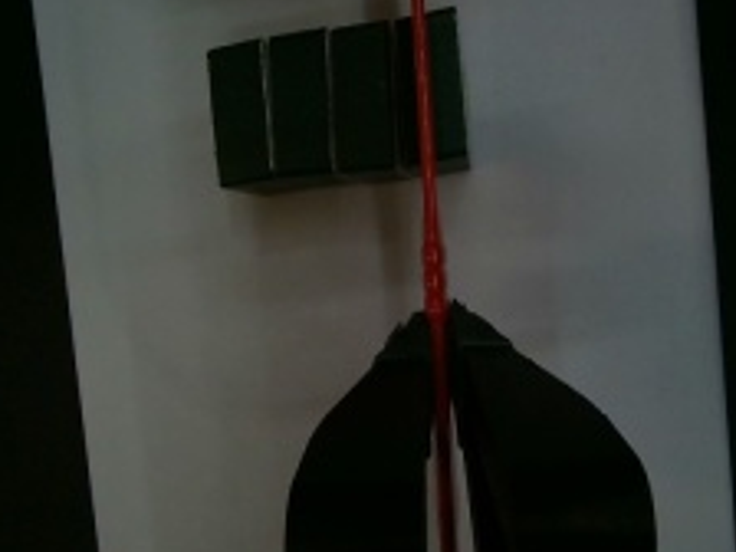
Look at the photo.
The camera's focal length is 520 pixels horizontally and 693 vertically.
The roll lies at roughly 16.9 cm from the camera.
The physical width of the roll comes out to 2.2 cm.
